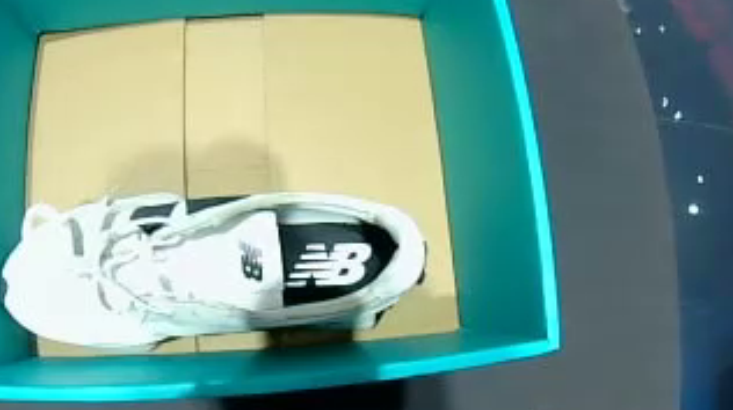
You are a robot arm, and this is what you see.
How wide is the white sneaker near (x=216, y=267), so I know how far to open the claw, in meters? About 0.079m, judging by the image.
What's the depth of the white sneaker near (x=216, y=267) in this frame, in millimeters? The camera is 271mm from the white sneaker near (x=216, y=267).
